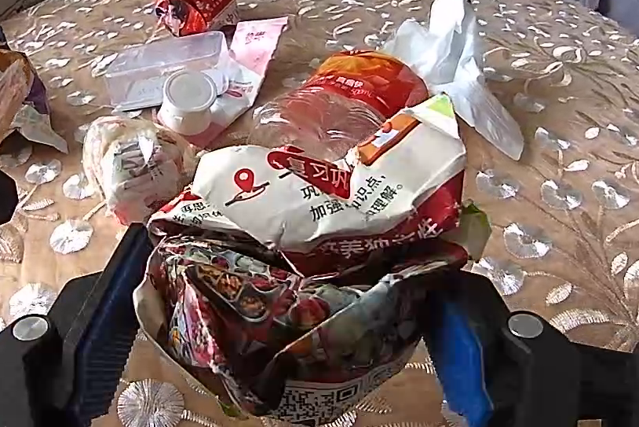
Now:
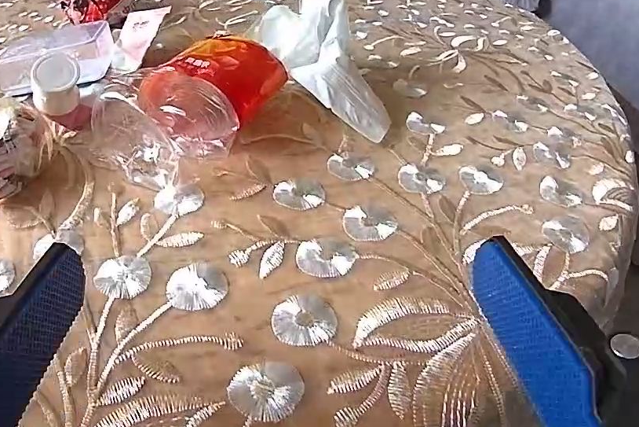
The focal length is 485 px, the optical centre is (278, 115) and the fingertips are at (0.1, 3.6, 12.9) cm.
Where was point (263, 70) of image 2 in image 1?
[407, 88]
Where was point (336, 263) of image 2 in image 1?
[508, 281]
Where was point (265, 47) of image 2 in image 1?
[405, 64]
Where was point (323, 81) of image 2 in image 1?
[466, 100]
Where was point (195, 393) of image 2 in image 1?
[411, 420]
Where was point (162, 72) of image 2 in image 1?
[315, 92]
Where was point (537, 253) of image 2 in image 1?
out of view
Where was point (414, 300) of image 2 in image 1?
[580, 311]
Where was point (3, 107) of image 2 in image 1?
[140, 130]
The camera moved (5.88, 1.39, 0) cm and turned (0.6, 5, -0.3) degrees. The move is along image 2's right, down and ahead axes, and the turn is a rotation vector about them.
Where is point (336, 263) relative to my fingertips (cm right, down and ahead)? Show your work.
In image 1: (508, 281)
Lens distortion: too large to triangulate
Depth ≈ 18.9 cm
Right of the camera ≈ 2.3 cm
Down from the camera ≈ 6.0 cm
From the fingertips = (right, down, depth) - fingertips = (2.3, 6.0, 18.9) - (0.1, 3.6, 12.9) = (2.2, 2.4, 6.0) cm
Between the fingers? no
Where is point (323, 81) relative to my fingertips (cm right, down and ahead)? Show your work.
In image 1: (466, 100)
Lens distortion: too large to triangulate
Depth ≈ 26.9 cm
Right of the camera = (x - centre x) × depth / focal length = (323 - 278) × 26.9 / 485 = 2.5 cm
Down from the camera = (y - centre y) × depth / focal length = (81 - 115) × 26.9 / 485 = -1.9 cm
From the fingertips = (right, down, depth) - fingertips = (2.5, -1.9, 26.9) - (0.1, 3.6, 12.9) = (2.4, -5.5, 14.0) cm
Between the fingers? no
